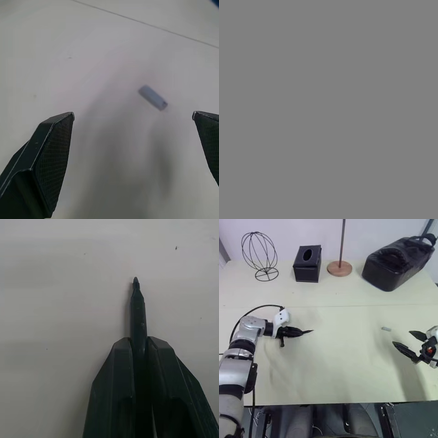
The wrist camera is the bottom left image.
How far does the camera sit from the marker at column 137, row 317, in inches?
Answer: 3.8
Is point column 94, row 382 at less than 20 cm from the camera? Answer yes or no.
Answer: Yes
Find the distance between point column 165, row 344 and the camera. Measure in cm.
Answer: 8.0
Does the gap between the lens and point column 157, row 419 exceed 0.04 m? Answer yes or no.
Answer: Yes
